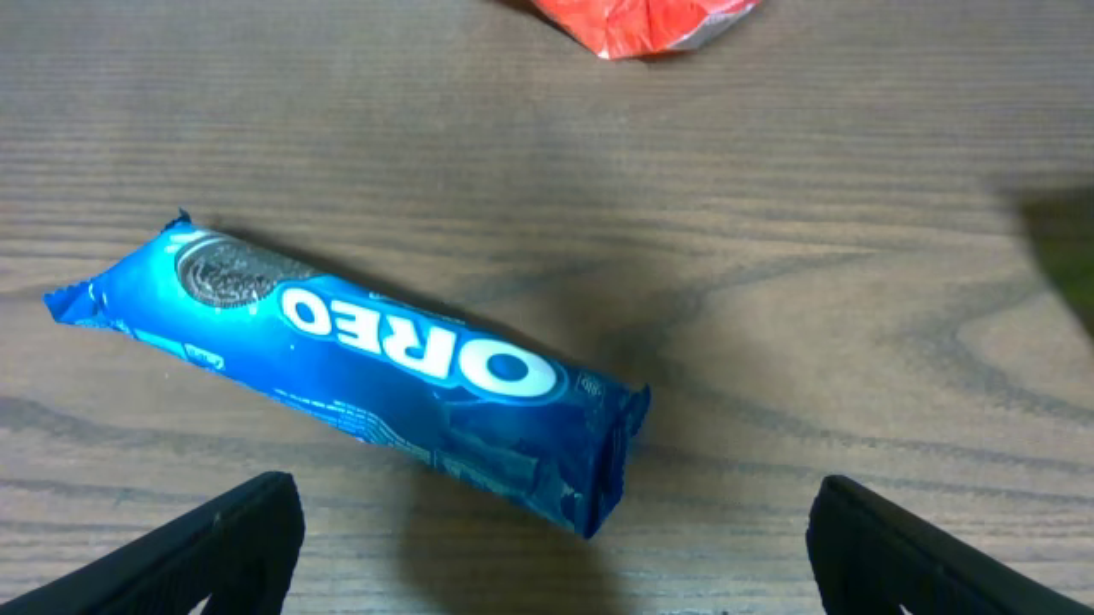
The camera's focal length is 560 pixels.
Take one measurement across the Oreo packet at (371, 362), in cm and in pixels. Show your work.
Actual size ≈ 16.8 cm
Edge pixels: (122, 261), (622, 465)
Size in pixels = √((622 − 122)² + (465 − 261)²) = 540 px
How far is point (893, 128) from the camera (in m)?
0.236
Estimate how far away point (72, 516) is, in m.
0.187
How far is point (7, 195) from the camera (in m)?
0.231
